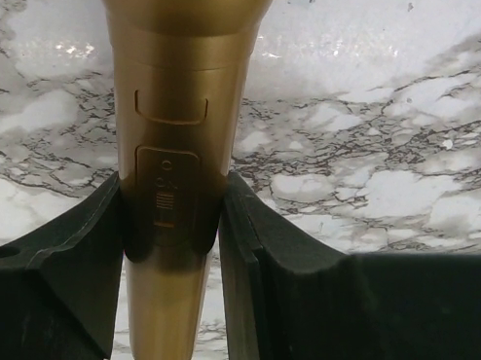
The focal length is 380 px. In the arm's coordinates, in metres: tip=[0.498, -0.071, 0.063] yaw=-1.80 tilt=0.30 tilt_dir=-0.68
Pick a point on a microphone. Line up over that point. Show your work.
Microphone: pixel (182, 69)
Spot straight below the gripper: (178, 180)
Offset right in the picture: about 0.000 m
Offset up in the picture: about 0.062 m
Picture right, in the arm's axes = (cos(yaw), sin(yaw)) = (cos(-1.80), sin(-1.80)) = (-0.227, -0.974)
Picture up, in the arm's axes = (-sin(yaw), cos(yaw)) = (0.974, -0.227)
Move = offset right * picture right + offset up * picture up = 0.000 * (-0.227, -0.974) + 0.062 * (0.974, -0.227) = (0.060, -0.014) m
Goal = tip + move = (0.498, -0.071) + (0.060, -0.014) = (0.558, -0.085) m
Distance to move = sqrt(0.060^2 + (-0.014)^2) = 0.062 m
Already lined up (within 0.02 m)? 0.062 >= 0.02, so no
